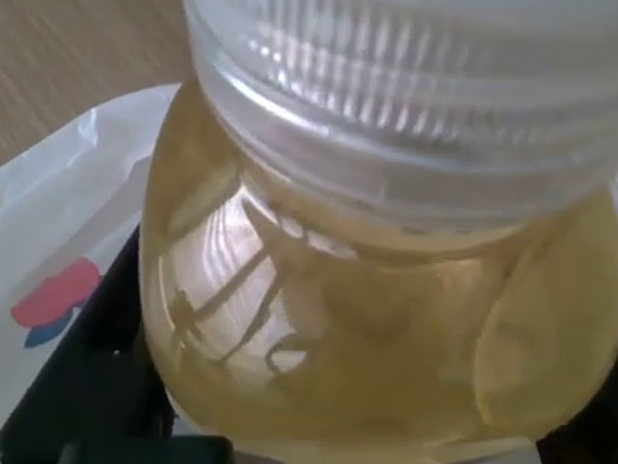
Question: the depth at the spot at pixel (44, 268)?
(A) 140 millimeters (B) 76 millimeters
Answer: (A)

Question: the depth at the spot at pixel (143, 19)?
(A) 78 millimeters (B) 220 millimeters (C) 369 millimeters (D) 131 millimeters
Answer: (B)

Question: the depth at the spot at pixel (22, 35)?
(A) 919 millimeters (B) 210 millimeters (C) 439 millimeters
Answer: (B)

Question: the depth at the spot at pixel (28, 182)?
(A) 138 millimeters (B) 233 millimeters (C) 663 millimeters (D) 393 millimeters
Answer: (A)

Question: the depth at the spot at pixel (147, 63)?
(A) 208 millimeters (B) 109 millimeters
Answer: (A)

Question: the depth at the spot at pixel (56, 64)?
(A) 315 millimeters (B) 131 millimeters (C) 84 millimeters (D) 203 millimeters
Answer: (D)

